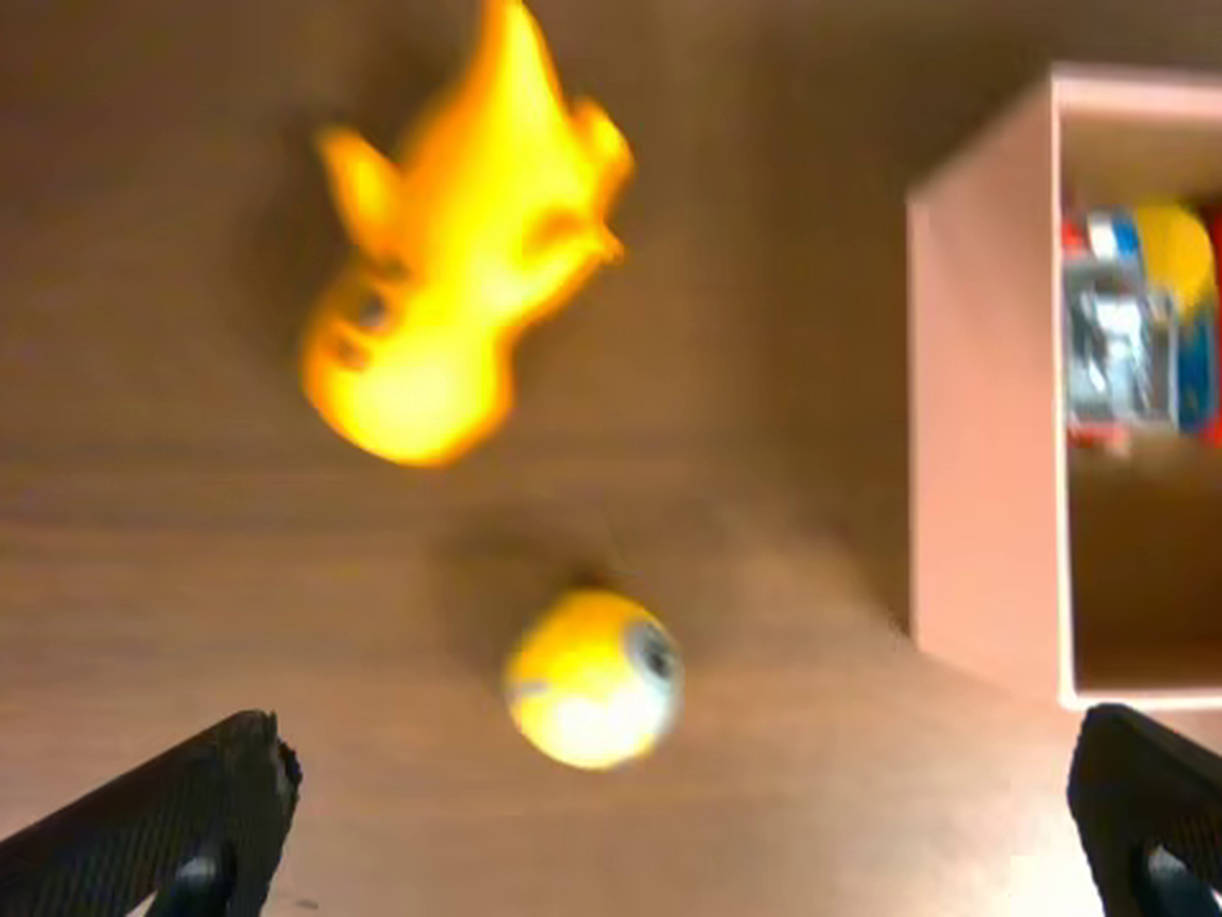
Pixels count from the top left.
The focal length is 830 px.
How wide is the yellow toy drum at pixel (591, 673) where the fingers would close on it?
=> 5.4 cm
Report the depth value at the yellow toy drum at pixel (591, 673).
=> 26.2 cm
